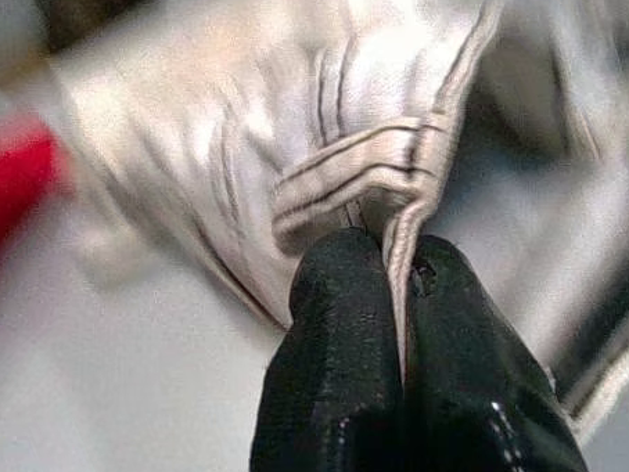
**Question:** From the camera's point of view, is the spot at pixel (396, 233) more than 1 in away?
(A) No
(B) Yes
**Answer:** B

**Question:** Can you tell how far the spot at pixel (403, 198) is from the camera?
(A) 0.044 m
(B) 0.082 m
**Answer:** B

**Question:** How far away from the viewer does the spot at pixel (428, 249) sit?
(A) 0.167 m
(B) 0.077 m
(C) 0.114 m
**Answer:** B

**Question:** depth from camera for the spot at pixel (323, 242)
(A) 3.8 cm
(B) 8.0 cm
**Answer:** B

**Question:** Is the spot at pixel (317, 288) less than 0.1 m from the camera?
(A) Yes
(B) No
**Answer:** A

